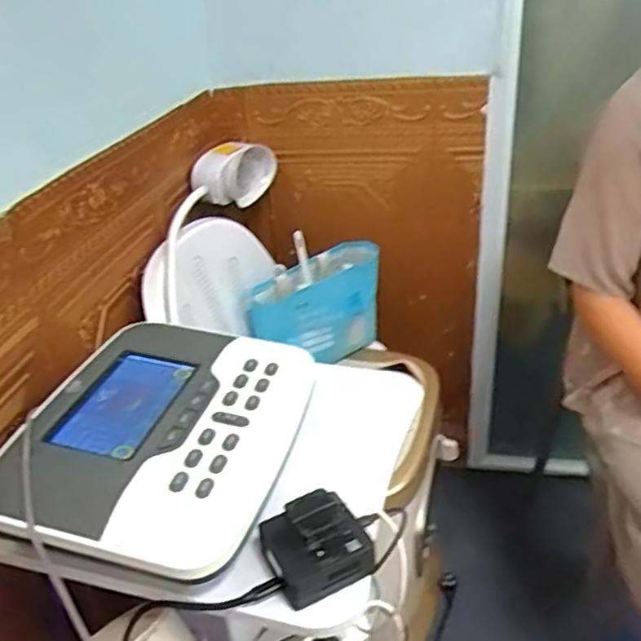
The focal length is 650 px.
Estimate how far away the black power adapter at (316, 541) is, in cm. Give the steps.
Edge pixels: (271, 568), (361, 523)
Real size ≈ 8.3 cm
Size in the image = √((361 - 271)² + (568 - 523)²) = 101 px
Depth = focal length · real size / size in the image = 650 · 8.3 / 101 = 53.4 cm
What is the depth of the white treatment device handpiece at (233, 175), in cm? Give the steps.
Edge pixels: (190, 174), (276, 174)
Real size ≈ 16.8 cm
Size in the image = 276 - 190 = 86 px
Depth = focal length · real size / size in the image = 650 · 16.8 / 86 = 127.0 cm
